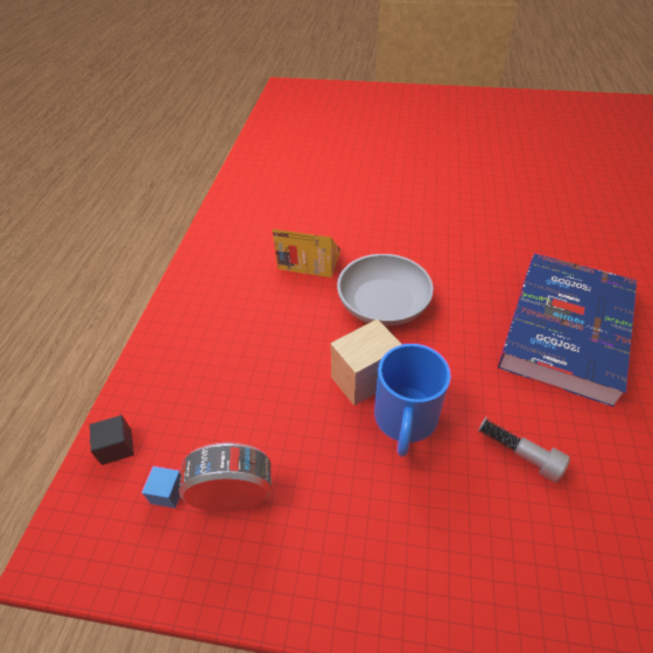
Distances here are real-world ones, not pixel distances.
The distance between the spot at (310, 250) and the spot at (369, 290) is 99 millimetres.
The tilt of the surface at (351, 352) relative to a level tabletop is 0°.
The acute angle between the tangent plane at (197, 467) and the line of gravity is 63°.
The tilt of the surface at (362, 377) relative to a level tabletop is 89°.
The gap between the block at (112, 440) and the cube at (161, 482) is 43 millimetres.
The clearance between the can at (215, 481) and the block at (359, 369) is 123 millimetres.
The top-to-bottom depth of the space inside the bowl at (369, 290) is 26 millimetres.
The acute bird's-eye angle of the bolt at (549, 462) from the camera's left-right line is 37°.
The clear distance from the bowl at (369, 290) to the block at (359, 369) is 28 millimetres.
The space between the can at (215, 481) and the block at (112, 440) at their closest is 79 millimetres.
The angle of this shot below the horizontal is 49°.
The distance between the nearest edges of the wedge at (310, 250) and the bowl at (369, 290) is 24 millimetres.
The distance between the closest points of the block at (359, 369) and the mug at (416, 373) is 5 millimetres.
